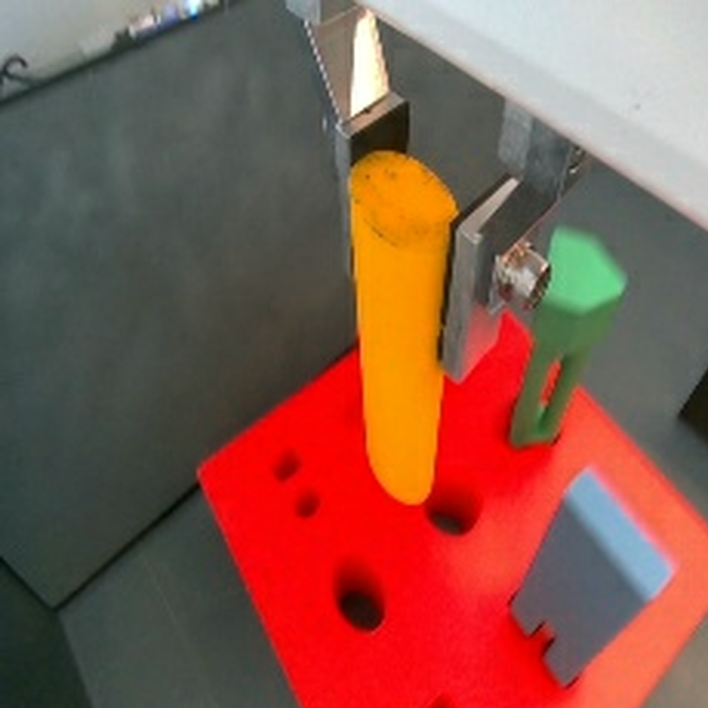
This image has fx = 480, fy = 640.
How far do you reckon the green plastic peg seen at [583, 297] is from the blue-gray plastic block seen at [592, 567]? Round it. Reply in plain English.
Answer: The green plastic peg seen at [583, 297] and the blue-gray plastic block seen at [592, 567] sit about 4 inches from each other.
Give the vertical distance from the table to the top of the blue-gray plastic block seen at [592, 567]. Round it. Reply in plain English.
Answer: The top of the blue-gray plastic block seen at [592, 567] is 6 inches above the table.
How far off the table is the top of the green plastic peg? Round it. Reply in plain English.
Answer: Measured up from the table, the highest point of the green plastic peg is at 6 inches.
